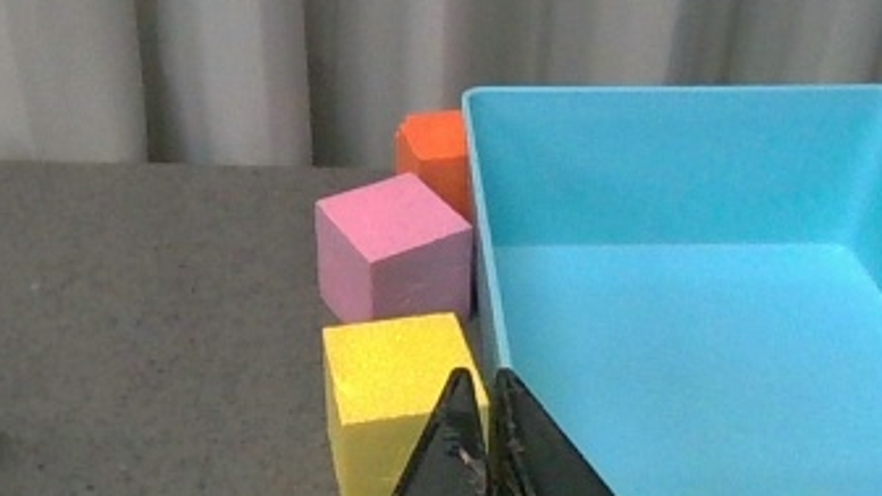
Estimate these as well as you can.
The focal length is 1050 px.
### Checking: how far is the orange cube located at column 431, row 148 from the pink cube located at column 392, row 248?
Approximately 99 mm.

